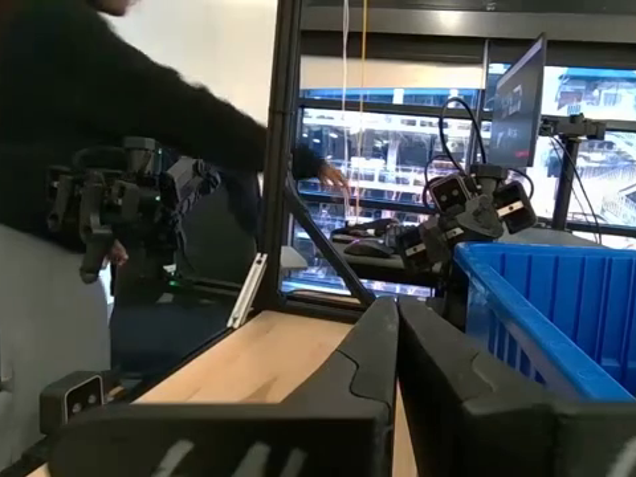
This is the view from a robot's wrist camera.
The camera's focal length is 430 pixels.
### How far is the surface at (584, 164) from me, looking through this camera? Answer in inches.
~136.4 in

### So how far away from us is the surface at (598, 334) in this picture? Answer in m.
~0.499 m

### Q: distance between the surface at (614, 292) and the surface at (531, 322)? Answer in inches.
~13.5 in

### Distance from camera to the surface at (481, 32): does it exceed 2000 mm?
yes

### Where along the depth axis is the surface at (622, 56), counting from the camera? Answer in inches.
~126.1 in

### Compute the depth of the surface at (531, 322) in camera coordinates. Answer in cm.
~24.3 cm

